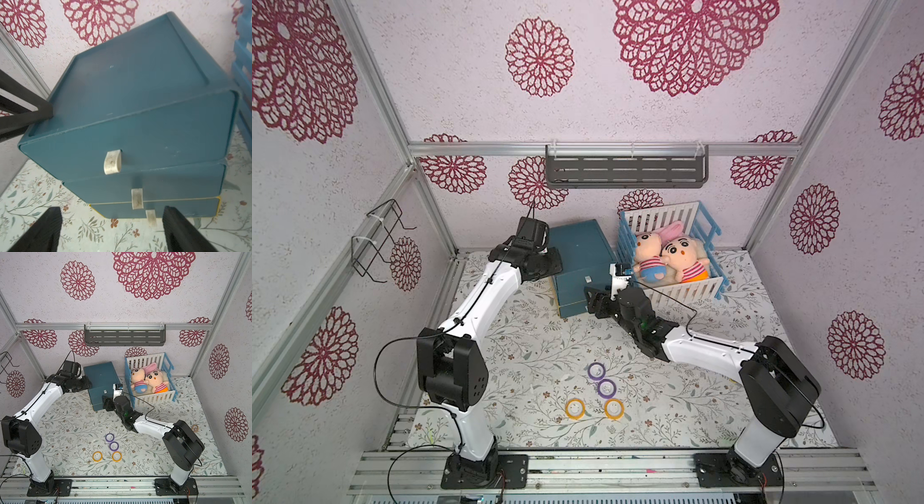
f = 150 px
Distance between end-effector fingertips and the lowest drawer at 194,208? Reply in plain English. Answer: The Euclidean distance from the gripper fingertips to the lowest drawer at 194,208 is 6.8 inches.
